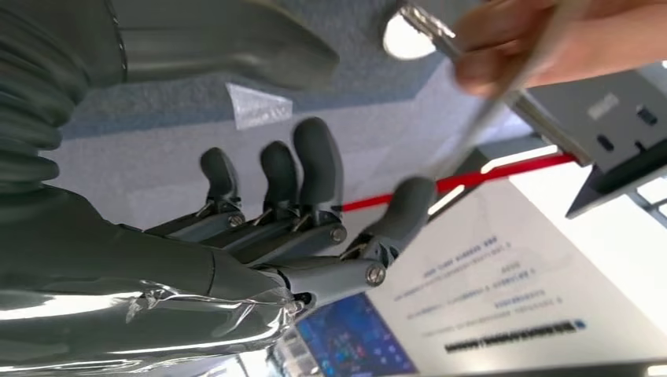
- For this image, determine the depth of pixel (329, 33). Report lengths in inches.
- 40.8 inches
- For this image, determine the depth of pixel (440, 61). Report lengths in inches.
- 53.2 inches
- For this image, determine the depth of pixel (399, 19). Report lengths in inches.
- 42.1 inches
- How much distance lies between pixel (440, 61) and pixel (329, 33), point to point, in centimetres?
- 54.3 centimetres
